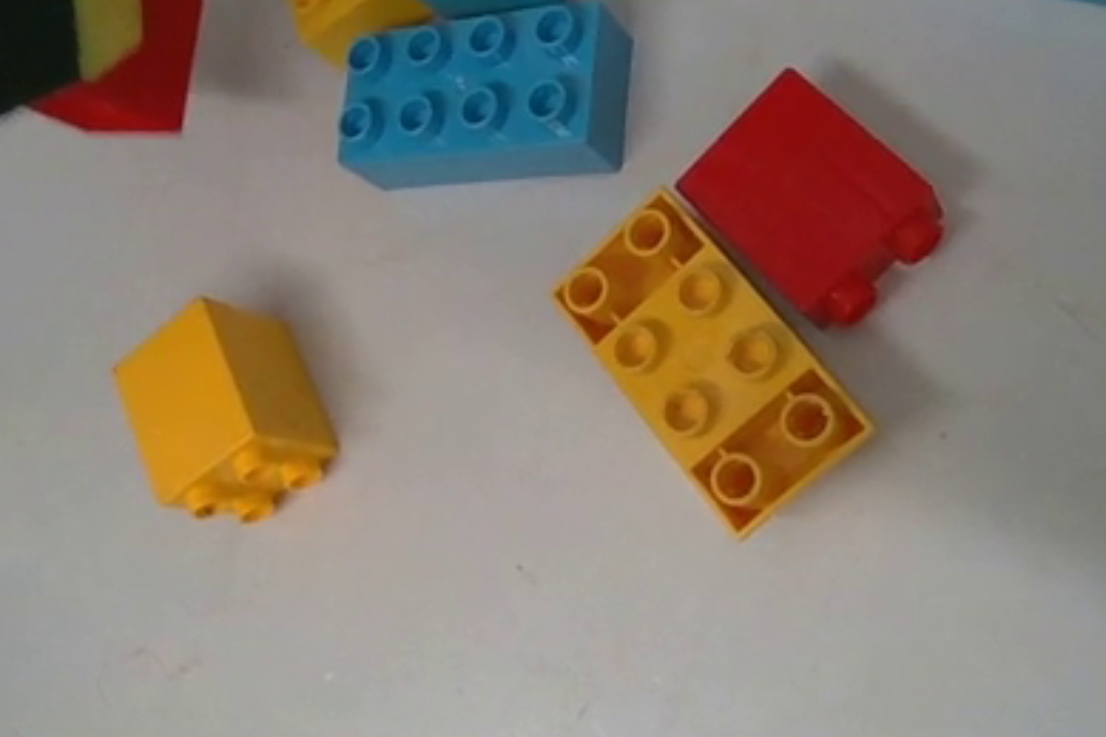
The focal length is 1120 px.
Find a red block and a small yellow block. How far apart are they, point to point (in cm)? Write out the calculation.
Red block: at (814, 194), depth ≈ 20.7 cm
Small yellow block: at (223, 408), depth ≈ 24.7 cm
Offset in the image plane ≈ 12.6 cm
Depth offset = 24.7 − 20.7 = 4.0 cm
Total distance = √(offset in the image plane² + depth offset²) = √(12.6² + 4.0²) = 13.2 cm
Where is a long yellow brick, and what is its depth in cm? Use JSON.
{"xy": [709, 365], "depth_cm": 20.8}
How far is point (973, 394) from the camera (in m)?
0.203
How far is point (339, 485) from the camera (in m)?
0.268
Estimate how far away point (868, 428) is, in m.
0.193
